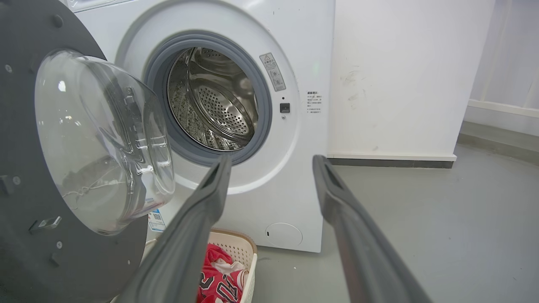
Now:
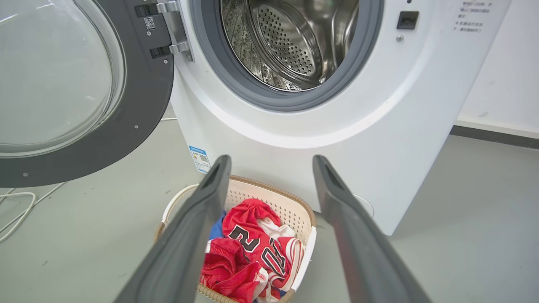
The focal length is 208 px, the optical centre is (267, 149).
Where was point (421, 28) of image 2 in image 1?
[293, 112]
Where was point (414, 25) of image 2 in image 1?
[289, 110]
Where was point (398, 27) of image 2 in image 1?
[281, 111]
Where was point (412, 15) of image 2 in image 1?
[287, 105]
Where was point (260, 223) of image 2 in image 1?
[214, 264]
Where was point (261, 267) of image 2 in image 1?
[216, 298]
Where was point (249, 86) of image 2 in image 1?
[194, 151]
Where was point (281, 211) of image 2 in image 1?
[231, 250]
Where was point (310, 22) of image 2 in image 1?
[238, 98]
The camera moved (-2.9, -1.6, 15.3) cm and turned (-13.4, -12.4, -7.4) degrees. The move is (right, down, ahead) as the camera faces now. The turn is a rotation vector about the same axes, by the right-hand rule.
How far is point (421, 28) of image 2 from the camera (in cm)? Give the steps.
In image 1: (293, 112)
Lens distortion: too large to triangulate
Estimated depth ≈ 26.2 cm
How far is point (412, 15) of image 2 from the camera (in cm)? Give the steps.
In image 1: (287, 105)
Lens distortion: too large to triangulate
Estimated depth ≈ 25.9 cm
